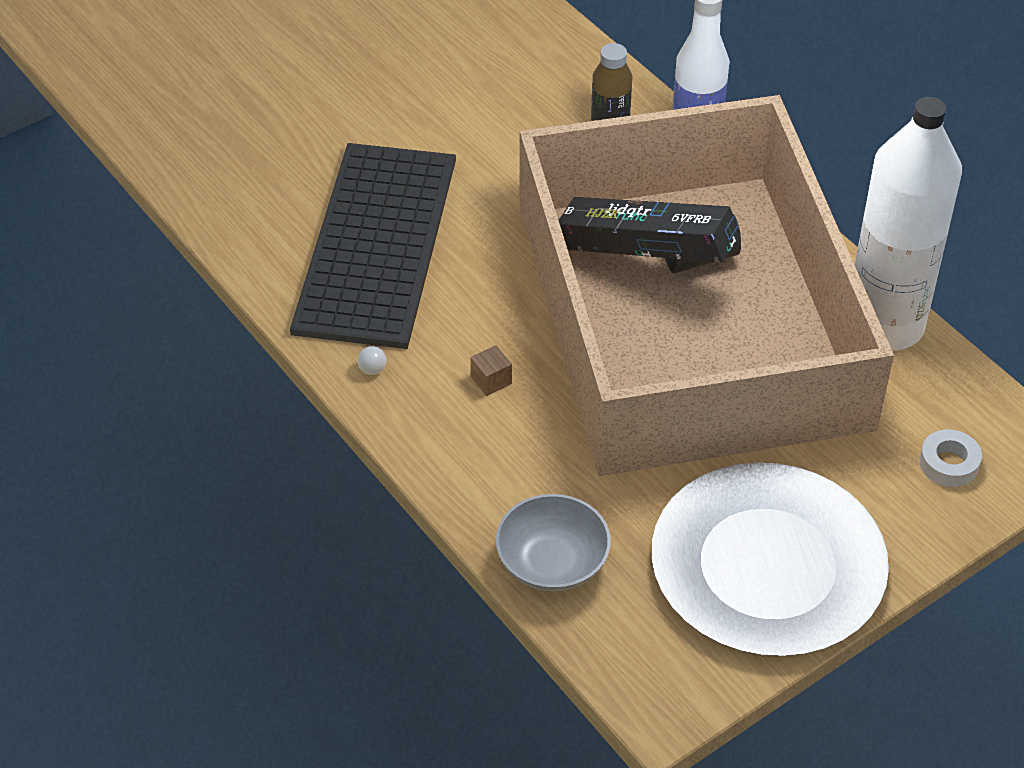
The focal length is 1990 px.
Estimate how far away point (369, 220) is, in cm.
226.4
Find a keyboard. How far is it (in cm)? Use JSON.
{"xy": [374, 246], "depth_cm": 223.7}
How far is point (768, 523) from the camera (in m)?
2.002
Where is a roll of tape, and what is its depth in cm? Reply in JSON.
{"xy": [947, 470], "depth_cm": 202.7}
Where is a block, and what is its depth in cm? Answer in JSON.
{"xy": [491, 370], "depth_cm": 209.7}
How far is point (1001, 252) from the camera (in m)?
3.181
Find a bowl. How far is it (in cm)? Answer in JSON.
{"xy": [553, 542], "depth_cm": 198.7}
